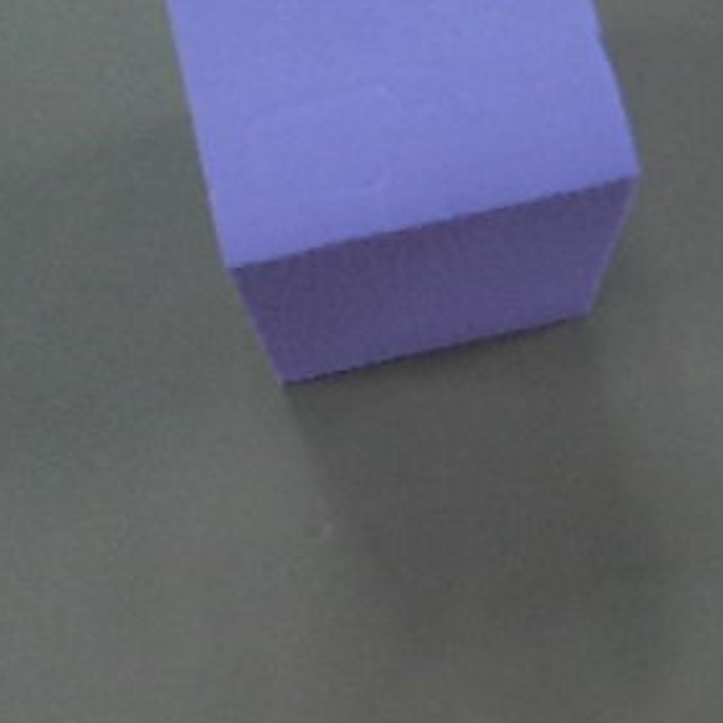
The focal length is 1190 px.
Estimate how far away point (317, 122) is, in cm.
17.0
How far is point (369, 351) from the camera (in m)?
0.216
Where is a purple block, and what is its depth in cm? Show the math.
Location: (415, 145)
Edges: (198, 146), (605, 55)
Apparent span = sqrt((605 - 198)**2 + (146 - 55)**2) = 417 px
Actual span ~ 5.9 cm
Depth = focal length * actual span / apparent span = 1190 * 5.9 / 417 = 16.8 cm
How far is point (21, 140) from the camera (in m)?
0.238
